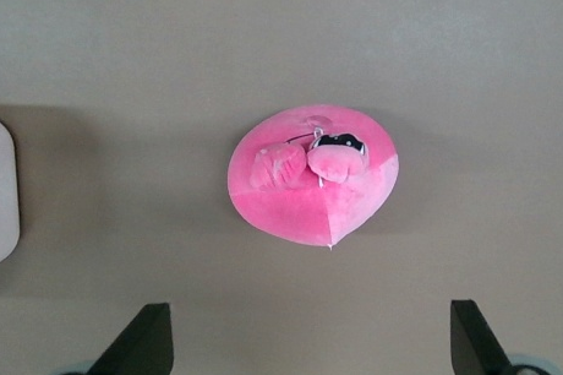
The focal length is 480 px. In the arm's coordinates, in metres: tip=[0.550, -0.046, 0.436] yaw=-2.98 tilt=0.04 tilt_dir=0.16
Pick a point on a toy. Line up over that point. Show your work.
Toy: at (313, 169)
Going straight down, the gripper lands at: (339, 170)
Offset right in the image ≈ -0.024 m
Offset up in the image ≈ 0.000 m
Image right, in the arm's axes = (cos(yaw), sin(yaw)) = (cos(-2.98), sin(-2.98)) = (-0.987, -0.161)
Image up, in the arm's axes = (-sin(yaw), cos(yaw)) = (0.161, -0.987)
Move = offset right * image right + offset up * image up = -0.024 * (-0.987, -0.161) + 0.000 * (0.161, -0.987) = (0.024, 0.004) m
New position = tip + move = (0.550, -0.046) + (0.024, 0.004) = (0.574, -0.042) m
Distance to move = sqrt(0.024^2 + 0.004^2) = 0.024 m
Lined up already (within 0.02 m)? 0.024 >= 0.02, so no
